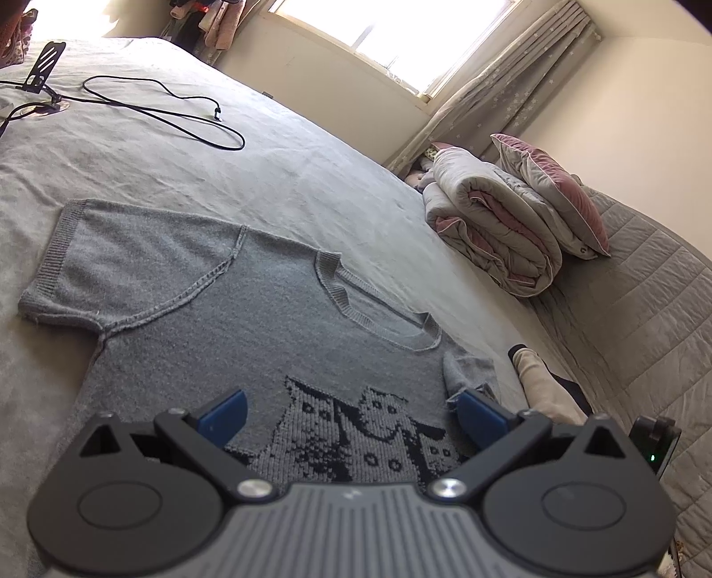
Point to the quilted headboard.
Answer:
(645, 311)

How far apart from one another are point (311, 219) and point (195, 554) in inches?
18.85

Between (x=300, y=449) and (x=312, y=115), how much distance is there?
2416 millimetres

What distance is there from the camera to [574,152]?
1.457 metres

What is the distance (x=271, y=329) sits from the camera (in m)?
0.261

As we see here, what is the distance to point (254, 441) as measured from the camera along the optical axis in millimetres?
184

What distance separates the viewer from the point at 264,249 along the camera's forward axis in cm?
33.5

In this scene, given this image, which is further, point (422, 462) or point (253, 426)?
point (422, 462)

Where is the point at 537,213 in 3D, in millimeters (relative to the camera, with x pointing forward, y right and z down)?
(943, 618, -330)

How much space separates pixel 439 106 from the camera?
2.025 meters

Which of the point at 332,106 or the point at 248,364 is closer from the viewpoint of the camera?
the point at 248,364

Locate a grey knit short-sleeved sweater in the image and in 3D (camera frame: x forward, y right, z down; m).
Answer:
(249, 329), at (0.246, -0.077, 0.013)

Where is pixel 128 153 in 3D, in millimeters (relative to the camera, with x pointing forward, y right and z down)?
(305, -272, -196)

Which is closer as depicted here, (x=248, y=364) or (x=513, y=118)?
(x=248, y=364)

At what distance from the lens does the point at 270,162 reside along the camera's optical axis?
0.559m

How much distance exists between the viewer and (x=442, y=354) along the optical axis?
0.419 meters

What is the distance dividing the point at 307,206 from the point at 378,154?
2.022m

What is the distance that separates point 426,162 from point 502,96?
85.6 centimetres

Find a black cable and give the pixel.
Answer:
(178, 111)

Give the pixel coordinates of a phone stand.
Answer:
[42, 76]

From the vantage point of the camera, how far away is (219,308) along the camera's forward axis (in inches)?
9.57
